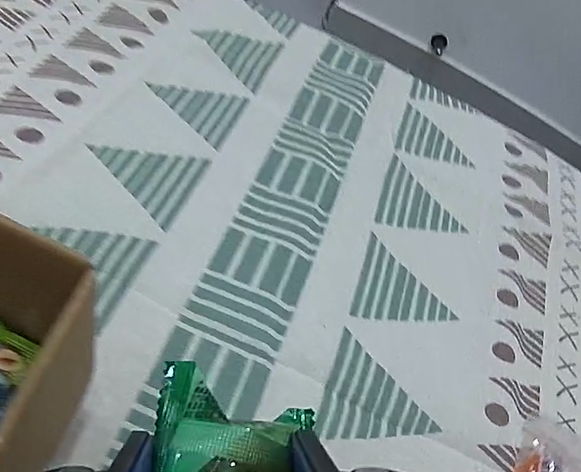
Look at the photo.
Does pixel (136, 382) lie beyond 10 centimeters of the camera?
Yes.
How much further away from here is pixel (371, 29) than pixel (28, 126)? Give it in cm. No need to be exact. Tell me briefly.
The distance from the camera to pixel (371, 29) exceeds that to pixel (28, 126) by 111 centimeters.
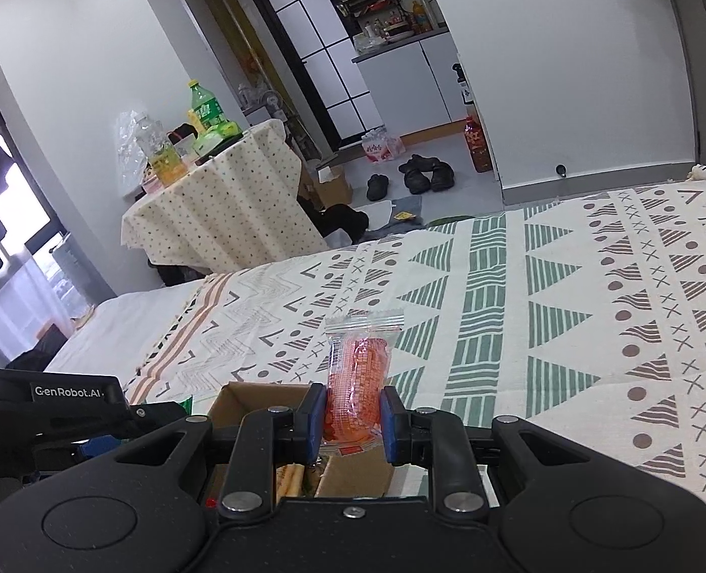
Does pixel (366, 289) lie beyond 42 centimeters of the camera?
Yes.
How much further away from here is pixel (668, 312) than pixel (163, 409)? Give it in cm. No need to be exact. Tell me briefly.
The distance from the camera to pixel (668, 312) exceeds that to pixel (163, 409) by 11 centimeters.
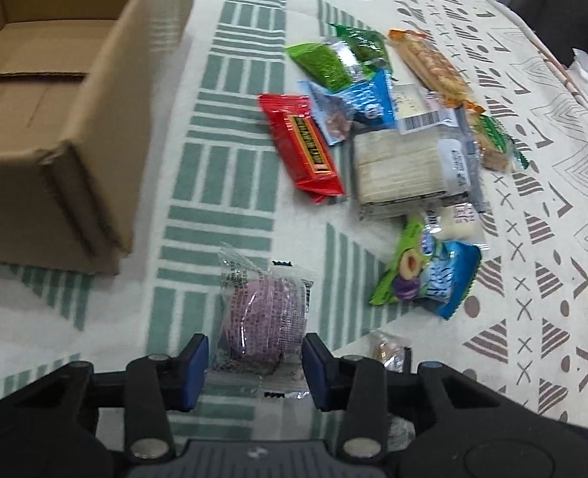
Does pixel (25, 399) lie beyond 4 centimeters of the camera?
Yes.
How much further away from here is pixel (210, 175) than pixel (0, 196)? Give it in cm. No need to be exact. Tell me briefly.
The distance from the camera to pixel (210, 175) exceeds that to pixel (0, 196) by 12 centimeters.
